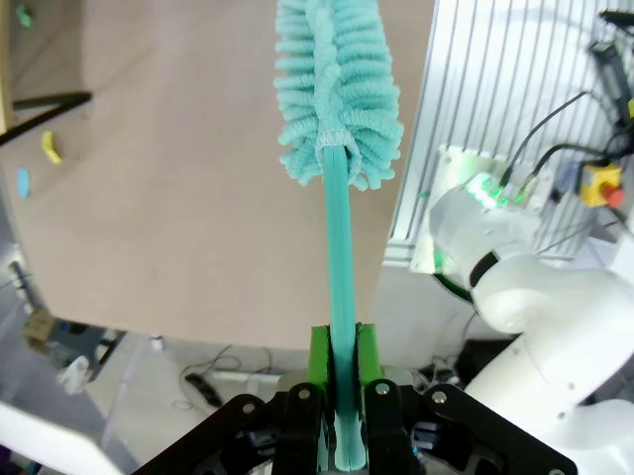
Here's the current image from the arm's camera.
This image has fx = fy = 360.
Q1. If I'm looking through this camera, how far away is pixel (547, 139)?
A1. Roughly 53.6 centimetres

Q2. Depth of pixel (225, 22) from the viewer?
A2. Roughly 32.8 centimetres

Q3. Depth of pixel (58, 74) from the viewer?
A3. Roughly 33.5 centimetres

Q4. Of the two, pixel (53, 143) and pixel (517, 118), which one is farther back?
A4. Pixel (517, 118)

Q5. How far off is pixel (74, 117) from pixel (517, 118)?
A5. Roughly 67.2 centimetres

